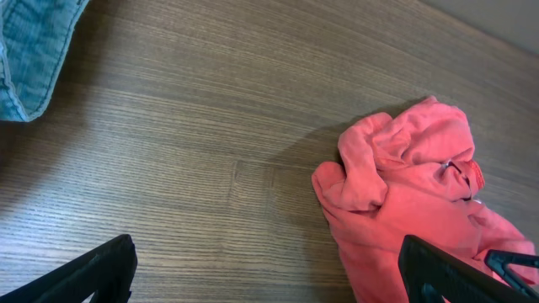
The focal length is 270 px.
How far does the red cloth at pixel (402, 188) sit to either side of the jaws? [mm] Use signs: + is left. -111
find the forward offset of the red cloth from the fingertips along the tool axis
[mm] 119
